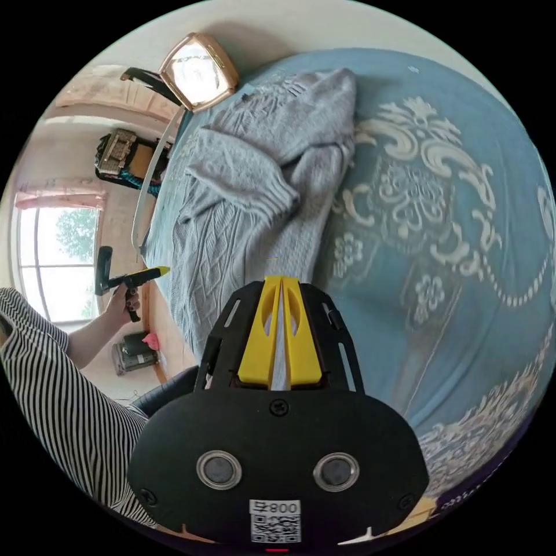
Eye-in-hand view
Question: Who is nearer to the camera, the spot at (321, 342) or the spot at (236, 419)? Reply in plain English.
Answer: Between the spot at (236, 419) and the spot at (321, 342), the nearer to the camera turns out to be the spot at (236, 419).

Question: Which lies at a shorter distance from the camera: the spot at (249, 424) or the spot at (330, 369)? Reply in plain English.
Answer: In the depth comparison of the spot at (249, 424) and the spot at (330, 369), the closer one is the spot at (249, 424).

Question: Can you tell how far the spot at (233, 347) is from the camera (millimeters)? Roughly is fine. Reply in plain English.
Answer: Along the camera's viewing axis, the spot at (233, 347) is 69 mm out.

